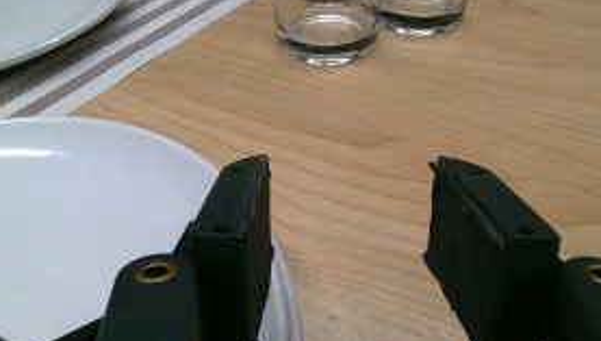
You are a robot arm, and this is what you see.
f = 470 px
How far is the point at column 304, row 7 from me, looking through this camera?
23.4 centimetres.
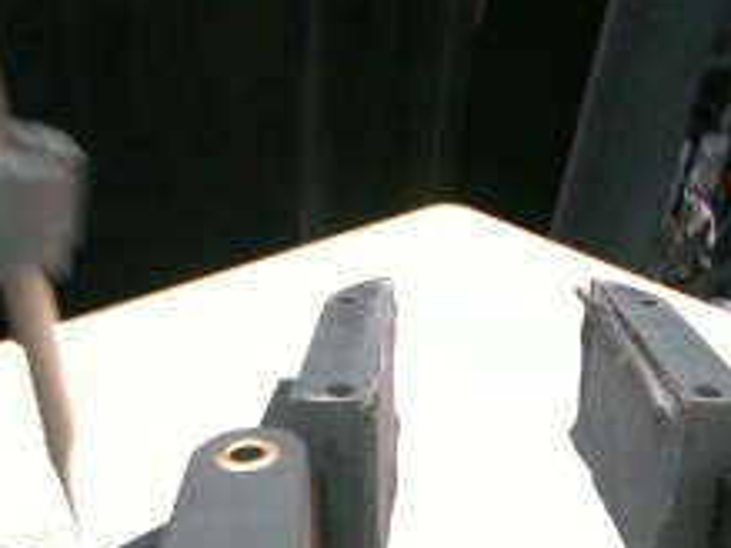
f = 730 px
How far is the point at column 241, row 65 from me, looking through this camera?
132.5 centimetres.
